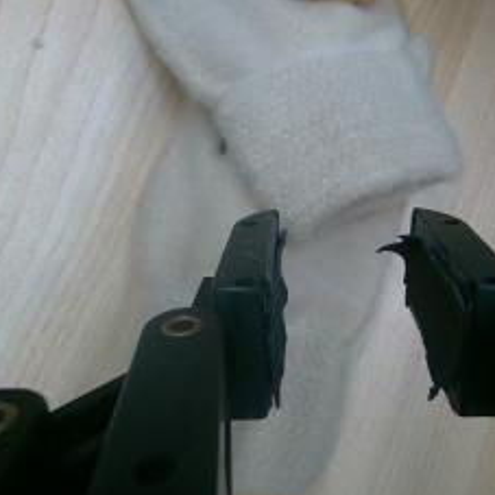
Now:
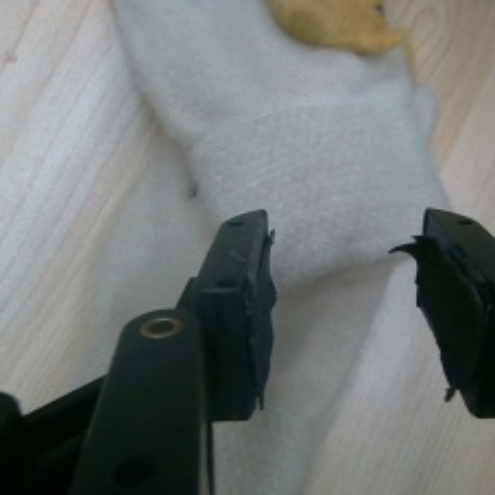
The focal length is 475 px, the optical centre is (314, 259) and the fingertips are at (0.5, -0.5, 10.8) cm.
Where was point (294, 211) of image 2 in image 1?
[316, 150]
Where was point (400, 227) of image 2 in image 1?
[411, 157]
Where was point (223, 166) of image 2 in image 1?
[247, 120]
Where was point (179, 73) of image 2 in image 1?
[195, 41]
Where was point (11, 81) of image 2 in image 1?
[43, 66]
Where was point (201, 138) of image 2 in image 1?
[224, 98]
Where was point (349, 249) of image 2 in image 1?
[368, 180]
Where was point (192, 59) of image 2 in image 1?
[206, 28]
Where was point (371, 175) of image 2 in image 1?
[380, 112]
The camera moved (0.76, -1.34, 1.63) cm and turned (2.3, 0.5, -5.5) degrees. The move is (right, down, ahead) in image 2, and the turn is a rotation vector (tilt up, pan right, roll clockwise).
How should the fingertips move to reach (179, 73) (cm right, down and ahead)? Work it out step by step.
Same point in image 1: (195, 41)
Lens distortion: small
With the camera's turn undone = (195, 41) rotated by (-2.3, -0.5, 5.5) degrees = (213, 53)
Disparity in x = 213 − 179 = 34 px
Pixels from centre = 213 − 314 = -101 px
Depth = (focal length × move right − pixels from centre × move ahead) / disparity = (475 × 0.76 − (-101) × 1.63) / 34 = (361 − (-164.63)) / 34 = 525.63 / 34 = 15.5 cm
Right of the camera = (x − centre x) × depth / focal length = (179 − 314) × 15.5 / 475 = -4.4 cm
Down from the camera = (y − centre y) × depth / focal length = (73 − 259) × 15.5 / 475 = -6.1 cm
Offset = (right, down, depth) − fingertips = (-4.4, -6.1, 15.5) − (0.5, -0.5, 10.8) = (-4.9, -5.6, 4.7) cm
Would the fingertips close on that exact spot? no
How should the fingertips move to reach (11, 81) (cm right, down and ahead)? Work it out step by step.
Same point in image 1: (43, 66)
Lens distortion: small
With the camera's turn undone = (43, 66) rotated by (-2.3, -0.5, 5.5) degrees = (61, 62)
Disparity in x = 61 − 11 = 50 px
Pixels from centre = 61 − 314 = -253 px
Depth = (focal length × move right − pixels from centre × move ahead) / disparity = (475 × 0.76 − (-253) × 1.63) / 50 = (361 − (-412.39)) / 50 = 773.39 / 50 = 15.5 cm
Right of the camera = (x − centre x) × depth / focal length = (11 − 314) × 15.5 / 475 = -9.9 cm
Down from the camera = (y − centre y) × depth / focal length = (81 − 259) × 15.5 / 475 = -5.8 cm
Offset = (right, down, depth) − fingertips = (-9.9, -5.8, 15.5) − (0.5, -0.5, 10.8) = (-10.4, -5.3, 4.7) cm
Would the fingertips close on that exact spot? no
